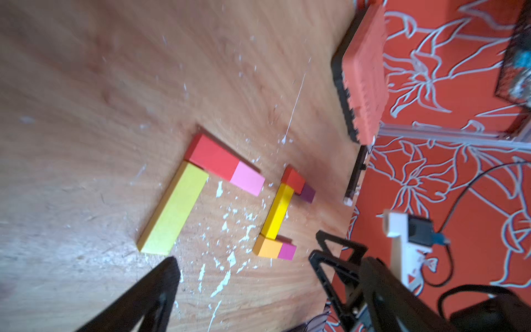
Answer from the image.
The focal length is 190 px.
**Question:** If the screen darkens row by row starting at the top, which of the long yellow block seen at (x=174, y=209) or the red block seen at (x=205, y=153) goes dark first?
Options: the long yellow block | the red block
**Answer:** the red block

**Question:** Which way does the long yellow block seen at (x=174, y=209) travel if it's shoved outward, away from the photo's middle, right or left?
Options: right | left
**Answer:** left

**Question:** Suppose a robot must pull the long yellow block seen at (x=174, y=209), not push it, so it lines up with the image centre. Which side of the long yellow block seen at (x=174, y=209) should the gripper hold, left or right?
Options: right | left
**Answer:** right

